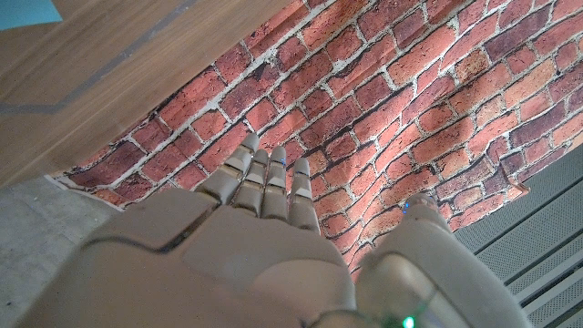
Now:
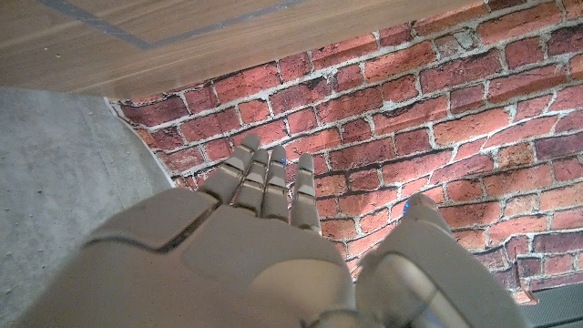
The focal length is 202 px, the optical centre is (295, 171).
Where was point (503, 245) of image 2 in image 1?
[485, 153]
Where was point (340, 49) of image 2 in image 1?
[272, 27]
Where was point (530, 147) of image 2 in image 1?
[482, 52]
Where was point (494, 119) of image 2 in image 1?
[441, 39]
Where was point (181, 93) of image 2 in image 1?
[129, 136]
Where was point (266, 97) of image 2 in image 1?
[216, 106]
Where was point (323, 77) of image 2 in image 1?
[266, 62]
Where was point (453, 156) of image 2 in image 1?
[414, 90]
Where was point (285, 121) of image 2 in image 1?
[245, 121]
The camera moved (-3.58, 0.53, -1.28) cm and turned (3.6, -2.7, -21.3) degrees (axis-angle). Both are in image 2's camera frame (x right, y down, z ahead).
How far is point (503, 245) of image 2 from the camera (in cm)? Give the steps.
In image 1: (485, 153)
Lens distortion: small
Without the rotation = (485, 153) rotated by (-3.6, 2.7, 21.3) degrees = (496, 241)
Disparity in x = 496 - 503 = -7 px, too small to triangulate
Depth by eye: about 60.4 cm
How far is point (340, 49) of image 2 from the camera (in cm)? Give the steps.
In image 1: (272, 27)
Lens distortion: small, but non-square pixels can throw off triangulation
Depth by eye: about 56.1 cm
